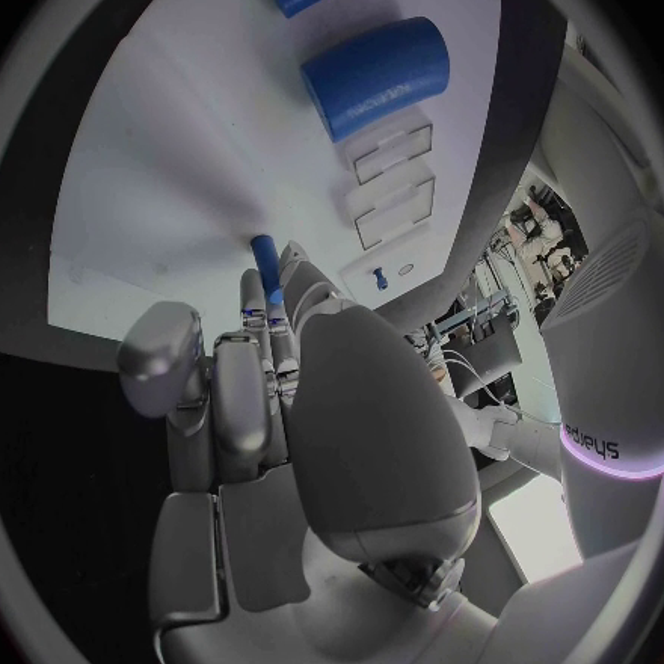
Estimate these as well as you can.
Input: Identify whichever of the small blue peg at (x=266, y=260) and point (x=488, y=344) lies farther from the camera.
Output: Point (x=488, y=344).
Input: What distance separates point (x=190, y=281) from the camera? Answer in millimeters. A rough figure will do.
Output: Around 136 millimetres.
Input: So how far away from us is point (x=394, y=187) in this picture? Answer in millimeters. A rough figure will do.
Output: Around 126 millimetres.
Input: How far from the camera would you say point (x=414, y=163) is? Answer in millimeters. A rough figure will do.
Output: Around 112 millimetres.
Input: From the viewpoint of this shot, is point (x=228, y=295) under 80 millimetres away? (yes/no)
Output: No.
